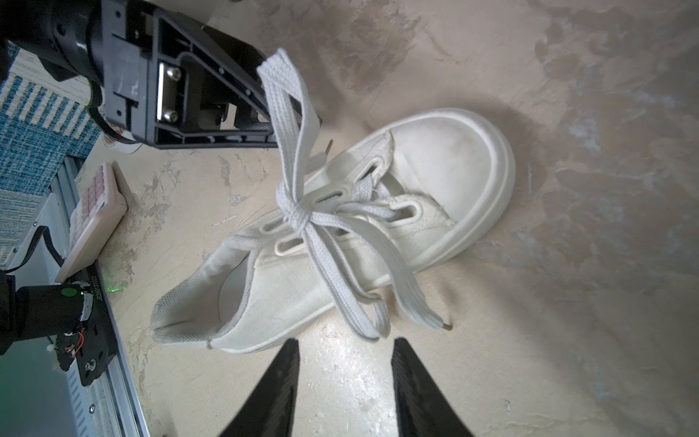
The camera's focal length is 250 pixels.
The estimated depth of the spot at pixel (320, 203) from the camera is 15.1 cm.
Comparing the spot at pixel (215, 270) with the knot near (299, 217), the object at greater depth is the spot at pixel (215, 270).
From the spot at pixel (262, 69) to the knot near (299, 217) it is 7.0 cm.
From the lens, the spot at pixel (262, 69) is about 11.9 cm away.
In this image, the depth of the spot at pixel (625, 175) is roughly 14.1 cm.
The photo places the spot at pixel (521, 199) at a depth of 16.0 cm.
Comparing how far the spot at pixel (207, 216) and the spot at pixel (91, 201) are from the camera, the farther is the spot at pixel (91, 201).
Straight-line distance, the spot at pixel (625, 175) to the spot at pixel (521, 199): 5.2 cm.
